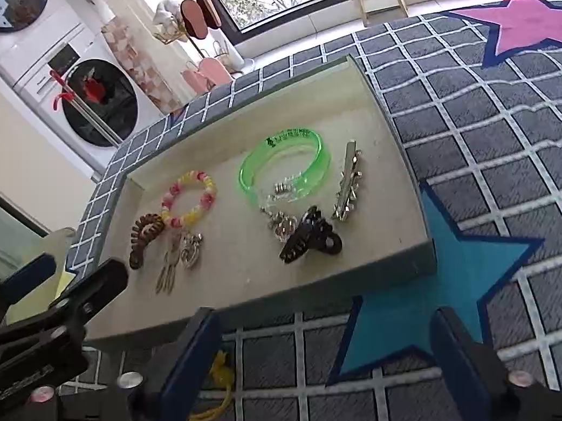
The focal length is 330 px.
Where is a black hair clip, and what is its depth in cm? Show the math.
Location: (313, 234)
Opposite edges: (284, 261), (331, 224)
Size in pixels = √((331 − 284)² + (261 − 224)²) = 60 px
Real size ≈ 3.7 cm
Depth = focal length × real size / size in pixels = 330 × 3.7 / 60 = 20.4 cm
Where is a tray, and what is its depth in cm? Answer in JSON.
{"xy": [241, 277], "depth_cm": 22.6}
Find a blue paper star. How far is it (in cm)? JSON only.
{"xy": [388, 326], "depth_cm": 17.1}
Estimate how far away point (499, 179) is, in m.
0.190
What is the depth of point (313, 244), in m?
0.206
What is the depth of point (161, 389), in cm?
7.0
